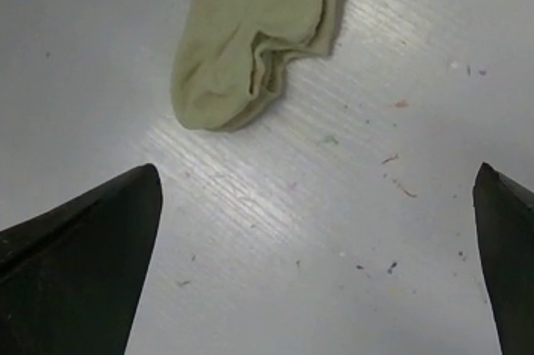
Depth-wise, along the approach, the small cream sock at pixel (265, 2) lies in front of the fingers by 15 cm.
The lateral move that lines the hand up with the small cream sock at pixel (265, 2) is 3 cm to the left.
